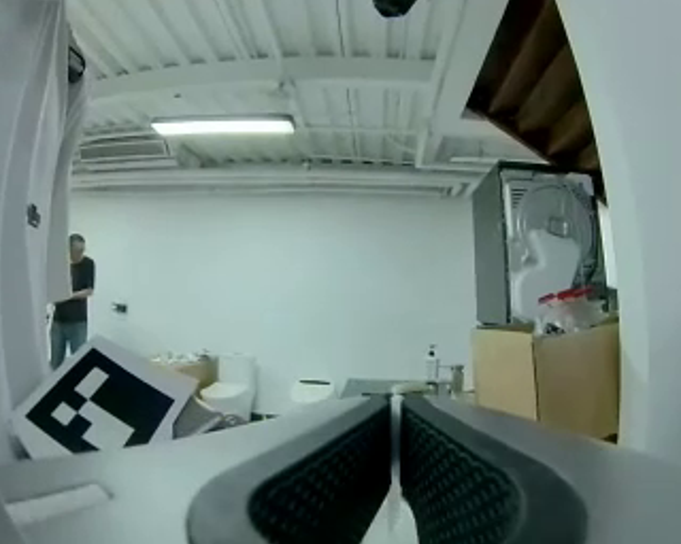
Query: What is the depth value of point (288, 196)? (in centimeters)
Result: 357.5 cm.
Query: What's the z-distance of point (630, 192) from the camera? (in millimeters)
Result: 508 mm.
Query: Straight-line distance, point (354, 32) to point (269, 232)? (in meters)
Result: 2.266 m.
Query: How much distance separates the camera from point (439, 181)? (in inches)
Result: 119.5 in.
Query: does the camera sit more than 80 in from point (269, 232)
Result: Yes.
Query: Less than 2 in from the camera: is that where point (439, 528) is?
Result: No.
